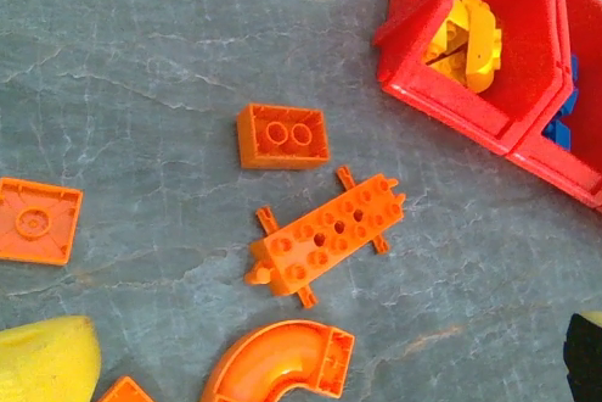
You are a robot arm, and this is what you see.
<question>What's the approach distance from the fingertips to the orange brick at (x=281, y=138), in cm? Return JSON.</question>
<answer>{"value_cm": 17.9}</answer>
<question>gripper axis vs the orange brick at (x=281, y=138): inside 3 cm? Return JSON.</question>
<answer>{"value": false}</answer>
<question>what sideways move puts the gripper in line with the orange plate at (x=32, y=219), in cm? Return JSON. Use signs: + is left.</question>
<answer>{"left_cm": 12.6}</answer>
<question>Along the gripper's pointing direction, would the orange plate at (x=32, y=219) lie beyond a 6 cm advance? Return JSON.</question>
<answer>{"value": true}</answer>
